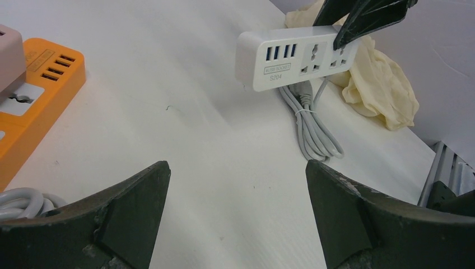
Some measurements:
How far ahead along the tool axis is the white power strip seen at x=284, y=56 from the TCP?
12.3 cm
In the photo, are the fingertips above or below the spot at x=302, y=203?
above
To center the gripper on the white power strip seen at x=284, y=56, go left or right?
right
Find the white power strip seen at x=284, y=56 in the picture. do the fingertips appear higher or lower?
lower
